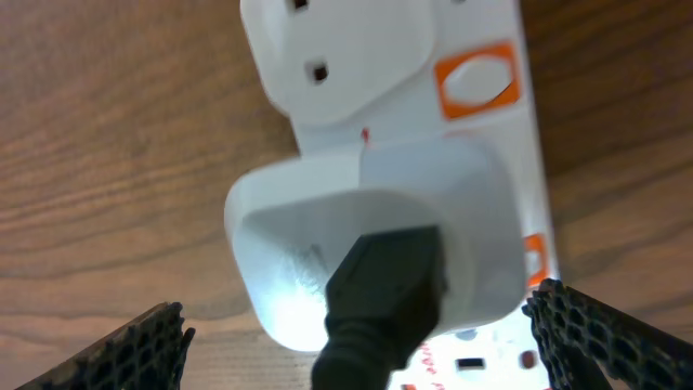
Q: Straight-line distance, the white adapter at pixel x=357, y=206 to the orange switch at pixel x=475, y=80? Tell me briefly.
A: 4.9 centimetres or so.
Q: Tell me how far into the scene the white adapter at pixel x=357, y=206 sits, measured from the camera. Tell me briefly.
A: About 7.0 centimetres.
Q: Estimate how far the point at x=512, y=18 lies from the point at x=118, y=82 in the physical scene. Tell me briefly.
A: roughly 14.7 centimetres
Q: Camera-to-orange switch at pixel x=475, y=80 range? Tell me briefly.
A: Depth: 9.0 centimetres.
Q: Please report how much more distance separates the camera from the point at x=118, y=82 than from the point at x=500, y=273. Tell me briefly.
A: About 7.4 centimetres further away.
Q: Between the point at x=134, y=256 and the point at x=412, y=368, which is nearer the lens? Tell me briefly.
A: The point at x=412, y=368, by the look of it.
Q: The point at x=512, y=18 is how far from the camera? Tell me briefly.
A: It's roughly 8.8 centimetres from the lens.
Q: How much distance separates the camera from the point at x=403, y=221? Tell me briefly.
A: Depth: 6.8 centimetres.
